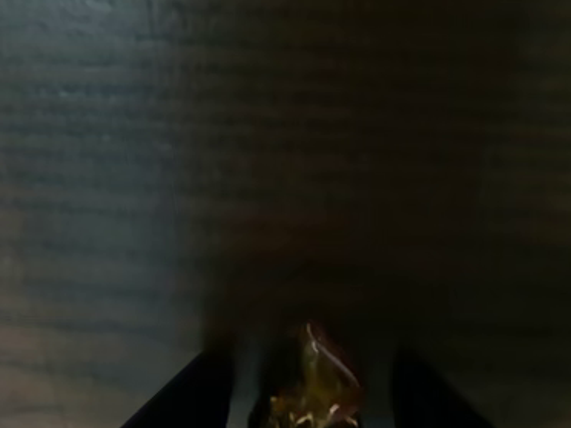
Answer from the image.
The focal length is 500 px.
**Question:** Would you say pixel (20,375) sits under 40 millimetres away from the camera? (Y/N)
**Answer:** N

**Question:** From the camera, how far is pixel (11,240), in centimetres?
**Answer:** roughly 9 centimetres

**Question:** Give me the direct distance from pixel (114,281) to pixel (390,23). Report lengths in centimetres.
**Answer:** roughly 6 centimetres

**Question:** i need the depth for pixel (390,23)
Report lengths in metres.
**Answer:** roughly 0.07 metres

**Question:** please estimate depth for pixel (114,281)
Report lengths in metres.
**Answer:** roughly 0.09 metres

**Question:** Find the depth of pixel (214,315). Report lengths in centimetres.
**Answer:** roughly 9 centimetres

